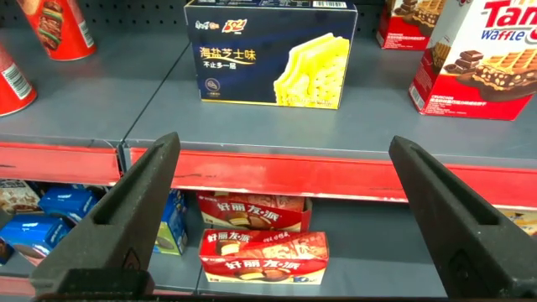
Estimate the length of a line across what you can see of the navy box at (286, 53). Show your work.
True size ~ 15.9 cm
Endpoints: (193, 52), (348, 55)
Apparent size = sqrt((348 - 193)**2 + (55 - 52)**2) = 155 px
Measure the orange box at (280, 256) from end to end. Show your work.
True size ~ 23.8 cm
Endpoints: (199, 255), (328, 258)
Apparent size = sqrt((328 - 199)**2 + (258 - 255)**2) = 129 px
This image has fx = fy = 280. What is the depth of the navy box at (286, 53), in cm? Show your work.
Depth = focal length * true size / apparent size = 280 * 15.9 / 155 = 28.7 cm
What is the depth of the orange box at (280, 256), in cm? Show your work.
Depth = focal length * true size / apparent size = 280 * 23.8 / 129 = 51.7 cm
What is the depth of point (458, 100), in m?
0.29
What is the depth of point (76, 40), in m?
0.40
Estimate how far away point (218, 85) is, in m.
0.31
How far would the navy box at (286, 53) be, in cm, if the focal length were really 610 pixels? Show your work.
Depth = focal length * true size / apparent size = 610 * 15.9 / 155 = 62.6 cm
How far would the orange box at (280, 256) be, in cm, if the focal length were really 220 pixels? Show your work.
Depth = focal length * true size / apparent size = 220 * 23.8 / 129 = 40.6 cm
